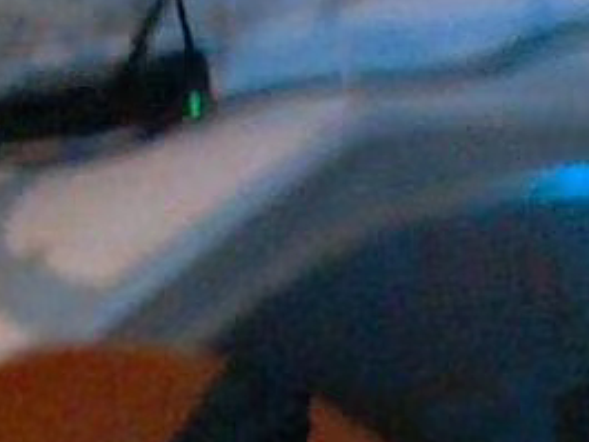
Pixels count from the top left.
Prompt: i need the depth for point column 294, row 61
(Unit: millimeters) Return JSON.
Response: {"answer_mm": 491}

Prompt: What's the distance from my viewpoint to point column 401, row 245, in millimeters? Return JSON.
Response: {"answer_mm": 333}

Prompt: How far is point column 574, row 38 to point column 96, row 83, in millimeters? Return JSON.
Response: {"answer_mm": 270}

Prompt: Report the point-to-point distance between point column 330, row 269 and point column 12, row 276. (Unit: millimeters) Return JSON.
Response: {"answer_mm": 144}

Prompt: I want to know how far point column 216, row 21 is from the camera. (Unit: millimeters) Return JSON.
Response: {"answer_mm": 525}

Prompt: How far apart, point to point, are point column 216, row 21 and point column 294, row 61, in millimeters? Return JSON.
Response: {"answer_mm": 62}

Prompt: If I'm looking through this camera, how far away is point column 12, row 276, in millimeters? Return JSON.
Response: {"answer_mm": 384}

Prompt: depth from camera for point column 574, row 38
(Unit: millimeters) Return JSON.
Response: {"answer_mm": 395}

